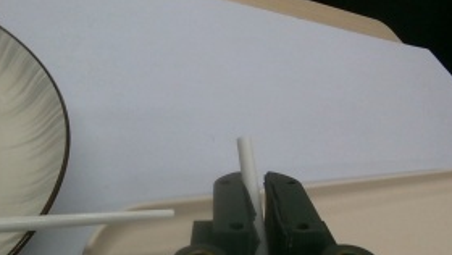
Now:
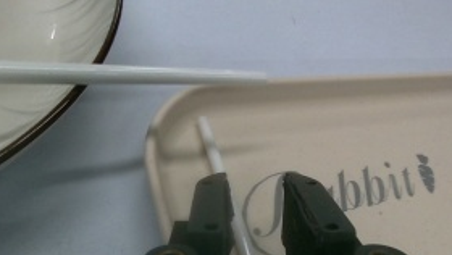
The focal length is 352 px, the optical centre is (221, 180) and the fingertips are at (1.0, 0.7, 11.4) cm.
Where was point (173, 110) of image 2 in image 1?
[106, 232]
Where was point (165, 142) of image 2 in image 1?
out of view
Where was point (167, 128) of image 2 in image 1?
[100, 245]
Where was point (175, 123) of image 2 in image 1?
[107, 239]
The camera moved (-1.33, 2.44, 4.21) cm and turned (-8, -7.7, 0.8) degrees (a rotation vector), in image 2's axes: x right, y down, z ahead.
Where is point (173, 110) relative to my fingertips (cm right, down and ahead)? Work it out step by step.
Same point in image 1: (106, 232)
Lens distortion: small
With the camera's turn undone = (106, 232) rotated by (8, 7.7, -0.8) degrees = (158, 183)
Shift in y = 183 − 110 = 73 px
Pixels from centre = 183 − 180 = 3 px
Depth = (focal length × move down − pixels from centre × move ahead) ÷ shift = (352 × 2.44 − 3 × 4.21) ÷ 73 = (858.88 − 12.63) ÷ 73 = 846.25 ÷ 73 = 11.6 cm
Right of the camera = (x − centre x) × depth ÷ focal length = (173 − 221) × 11.6 ÷ 352 = -1.6 cm
Down from the camera = (y − centre y) × depth ÷ focal length = (110 − 180) × 11.6 ÷ 352 = -2.3 cm
From the fingertips = (right, down, depth) − fingertips = (-1.6, -2.3, 11.6) − (1.0, 0.7, 11.4) = (-2.6, -3.0, 0.2) cm
Between the fingers? no
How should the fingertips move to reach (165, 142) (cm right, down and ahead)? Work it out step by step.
Same point in image 1: out of view, so can't triangulate
Depth by eye ≈ 12.0 cm
Right of the camera = (x − centre x) × depth ÷ focal length = (165 − 221) × 12.0 ÷ 352 = -1.9 cm
Down from the camera = (y − centre y) × depth ÷ focal length = (142 − 180) × 12.0 ÷ 352 = -1.3 cm
From the fingertips = (right, down, depth) − fingertips = (-1.9, -1.3, 12.0) − (1.0, 0.7, 11.4) = (-2.9, -2.0, 0.6) cm
Between the fingers? maybe
